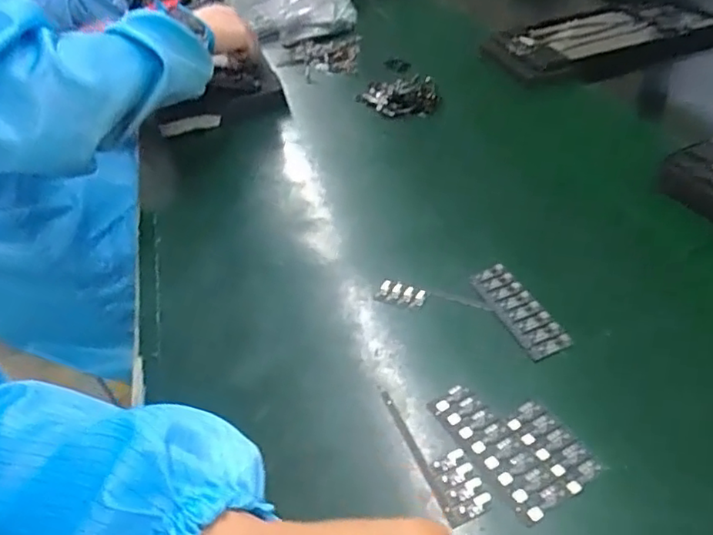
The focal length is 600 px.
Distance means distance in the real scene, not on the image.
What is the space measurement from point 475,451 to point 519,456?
24mm

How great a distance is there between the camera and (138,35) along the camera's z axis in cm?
60.3

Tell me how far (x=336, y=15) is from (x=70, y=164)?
51.3cm

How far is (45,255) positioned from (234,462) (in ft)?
1.921

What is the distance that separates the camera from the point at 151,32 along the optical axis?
0.610 m

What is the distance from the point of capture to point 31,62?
546 millimetres

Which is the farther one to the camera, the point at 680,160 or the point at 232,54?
the point at 232,54

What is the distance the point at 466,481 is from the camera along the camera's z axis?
30.8 centimetres

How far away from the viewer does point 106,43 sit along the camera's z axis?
0.601 metres

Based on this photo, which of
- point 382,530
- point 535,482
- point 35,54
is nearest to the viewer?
point 382,530

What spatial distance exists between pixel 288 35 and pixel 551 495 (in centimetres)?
81.4

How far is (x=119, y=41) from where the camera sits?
601 mm

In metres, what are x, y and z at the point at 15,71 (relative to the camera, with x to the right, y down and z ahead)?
(-0.282, -0.162, 0.535)

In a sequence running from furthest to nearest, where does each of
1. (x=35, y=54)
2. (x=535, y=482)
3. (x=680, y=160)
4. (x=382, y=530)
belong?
(x=35, y=54) → (x=680, y=160) → (x=535, y=482) → (x=382, y=530)

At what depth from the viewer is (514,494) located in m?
0.295

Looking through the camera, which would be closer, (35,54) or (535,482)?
(535,482)

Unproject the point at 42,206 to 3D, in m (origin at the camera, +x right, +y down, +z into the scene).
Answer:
(-0.363, -0.069, 0.740)

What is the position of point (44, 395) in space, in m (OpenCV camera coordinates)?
(-0.152, 0.064, 0.308)

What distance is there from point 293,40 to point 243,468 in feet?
2.598

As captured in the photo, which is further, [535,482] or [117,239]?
[117,239]

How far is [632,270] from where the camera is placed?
0.495m

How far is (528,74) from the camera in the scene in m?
0.688

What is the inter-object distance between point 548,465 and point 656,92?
489mm
